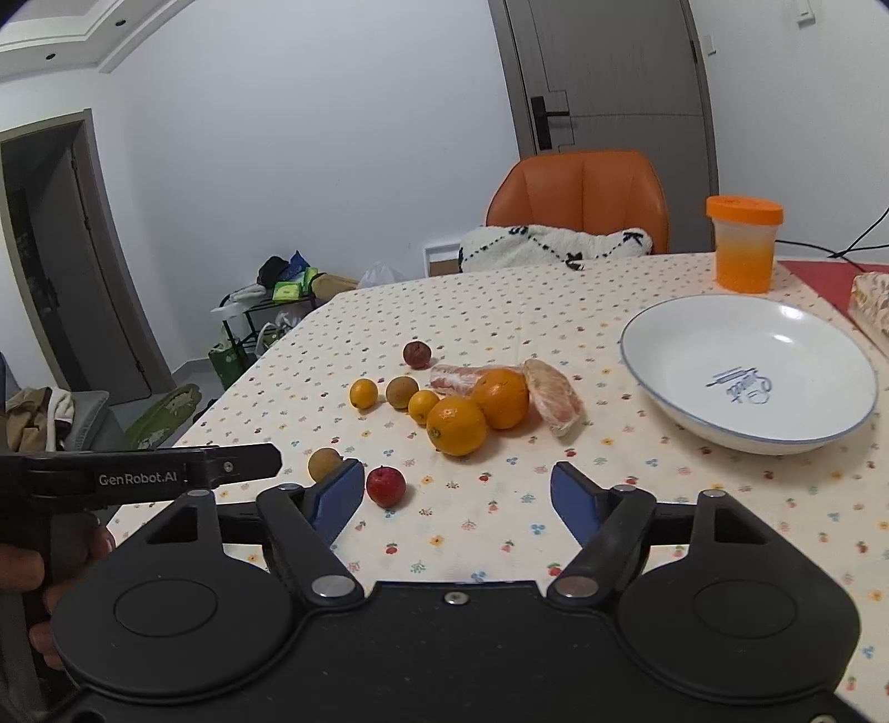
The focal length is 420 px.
Along the image's vertical axis, the small red fruit at pixel column 387, row 488 is displaced from the white bowl at pixel column 757, row 375 in this direction: down.
Left/right direction to push the orange-lidded jar to the small red fruit at pixel column 387, row 488: left.
For the white bowl at pixel column 757, row 375 to get to the small red fruit at pixel column 387, row 488, it must be dragged across the image to the left.
the on-screen vertical direction for getting the orange-lidded jar to the small red fruit at pixel column 387, row 488 is down
Pushing the small red fruit at pixel column 387, row 488 to the orange-lidded jar moves it, in depth from the camera, farther
